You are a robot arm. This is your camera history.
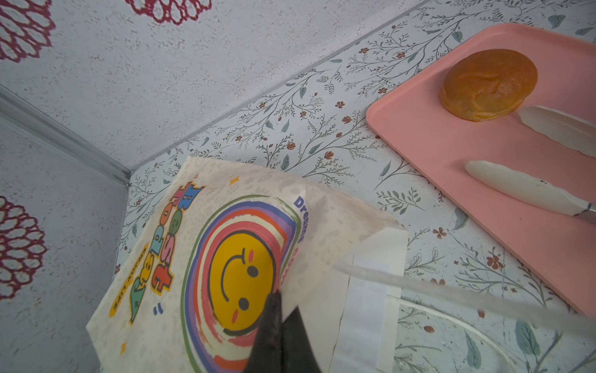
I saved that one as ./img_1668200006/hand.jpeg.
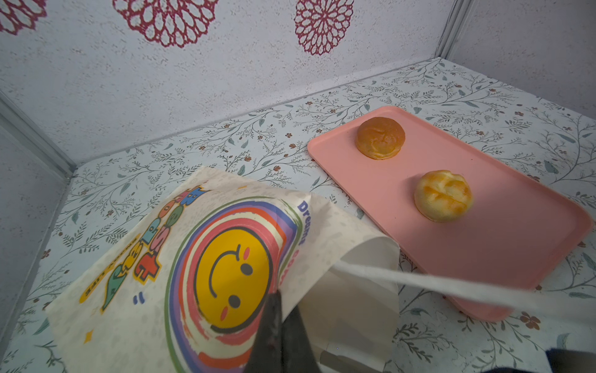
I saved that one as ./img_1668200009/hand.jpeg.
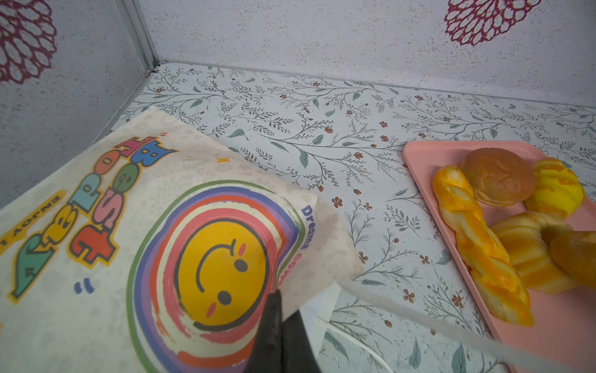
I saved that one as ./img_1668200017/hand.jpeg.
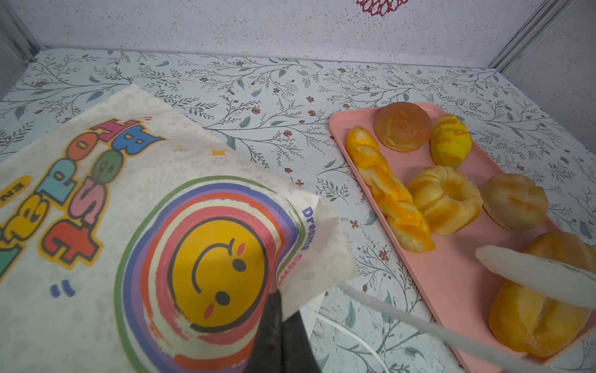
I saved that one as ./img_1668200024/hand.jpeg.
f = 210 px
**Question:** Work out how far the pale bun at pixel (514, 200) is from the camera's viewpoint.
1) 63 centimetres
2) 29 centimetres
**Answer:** 2

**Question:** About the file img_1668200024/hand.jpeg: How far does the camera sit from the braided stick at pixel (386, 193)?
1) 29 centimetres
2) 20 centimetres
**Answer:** 1

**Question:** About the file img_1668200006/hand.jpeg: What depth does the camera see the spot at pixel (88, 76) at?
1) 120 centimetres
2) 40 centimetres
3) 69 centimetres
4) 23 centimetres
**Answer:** 2

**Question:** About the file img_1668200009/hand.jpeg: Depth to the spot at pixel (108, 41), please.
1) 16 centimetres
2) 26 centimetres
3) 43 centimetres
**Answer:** 3

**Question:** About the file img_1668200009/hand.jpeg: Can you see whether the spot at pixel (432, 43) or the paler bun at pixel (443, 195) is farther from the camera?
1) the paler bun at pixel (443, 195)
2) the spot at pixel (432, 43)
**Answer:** 2

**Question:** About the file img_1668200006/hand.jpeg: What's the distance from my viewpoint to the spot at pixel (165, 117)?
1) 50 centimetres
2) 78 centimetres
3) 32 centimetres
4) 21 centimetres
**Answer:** 1

